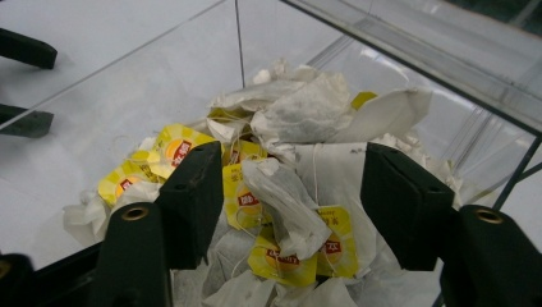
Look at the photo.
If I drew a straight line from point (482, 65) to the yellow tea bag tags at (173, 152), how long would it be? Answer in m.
0.296 metres.

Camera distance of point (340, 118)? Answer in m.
0.145 metres.

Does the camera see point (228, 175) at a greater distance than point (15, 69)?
No.

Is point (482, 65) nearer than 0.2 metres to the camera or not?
No.

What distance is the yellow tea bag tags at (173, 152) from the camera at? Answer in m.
0.139 metres.

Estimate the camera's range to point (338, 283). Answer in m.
0.116 metres.

